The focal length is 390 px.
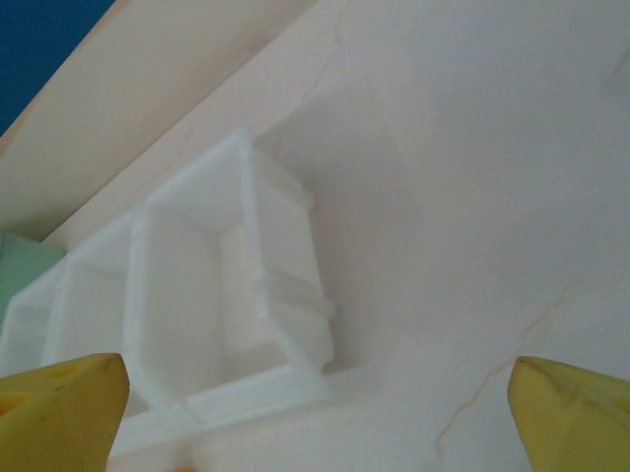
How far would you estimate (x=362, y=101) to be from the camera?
12.58 inches

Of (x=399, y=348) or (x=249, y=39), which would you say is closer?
(x=399, y=348)

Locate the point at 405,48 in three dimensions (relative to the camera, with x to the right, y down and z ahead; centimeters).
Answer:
(7.5, -15.2, 31.2)

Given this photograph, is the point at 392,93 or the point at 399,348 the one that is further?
the point at 392,93

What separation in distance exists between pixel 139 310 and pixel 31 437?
21.2 centimetres

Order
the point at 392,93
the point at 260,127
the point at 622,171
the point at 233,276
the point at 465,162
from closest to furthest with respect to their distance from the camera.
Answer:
1. the point at 622,171
2. the point at 465,162
3. the point at 392,93
4. the point at 233,276
5. the point at 260,127

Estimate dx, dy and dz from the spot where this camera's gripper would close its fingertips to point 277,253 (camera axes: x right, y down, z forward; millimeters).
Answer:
(-23, -23, 139)

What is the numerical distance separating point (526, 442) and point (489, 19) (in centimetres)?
28.6

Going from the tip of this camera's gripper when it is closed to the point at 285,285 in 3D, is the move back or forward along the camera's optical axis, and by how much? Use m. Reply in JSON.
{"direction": "forward", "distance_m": 0.126}

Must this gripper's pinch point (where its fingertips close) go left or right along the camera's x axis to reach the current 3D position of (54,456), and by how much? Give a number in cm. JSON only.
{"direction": "left", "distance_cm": 4.9}

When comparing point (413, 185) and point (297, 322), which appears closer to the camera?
point (297, 322)

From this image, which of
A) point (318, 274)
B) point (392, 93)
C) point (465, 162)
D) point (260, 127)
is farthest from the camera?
point (260, 127)

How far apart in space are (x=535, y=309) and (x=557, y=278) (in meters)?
0.019

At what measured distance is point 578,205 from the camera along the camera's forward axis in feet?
0.662

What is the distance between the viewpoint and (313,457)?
9.43 inches

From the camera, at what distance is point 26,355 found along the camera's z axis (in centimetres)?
40.3

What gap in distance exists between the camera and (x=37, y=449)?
66 mm

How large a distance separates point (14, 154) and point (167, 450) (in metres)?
0.461

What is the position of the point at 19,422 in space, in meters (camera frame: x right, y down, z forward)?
(-0.048, 0.030, 0.063)

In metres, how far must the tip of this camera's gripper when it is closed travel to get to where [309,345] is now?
0.133

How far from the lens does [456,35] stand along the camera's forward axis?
0.286 m

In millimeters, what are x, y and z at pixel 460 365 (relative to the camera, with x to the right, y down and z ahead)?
(80, 70, 209)

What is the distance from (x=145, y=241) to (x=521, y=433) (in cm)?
27.3

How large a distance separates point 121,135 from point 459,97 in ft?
1.477

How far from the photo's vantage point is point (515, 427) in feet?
0.608

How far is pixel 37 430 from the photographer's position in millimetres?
66

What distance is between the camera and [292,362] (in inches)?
8.39
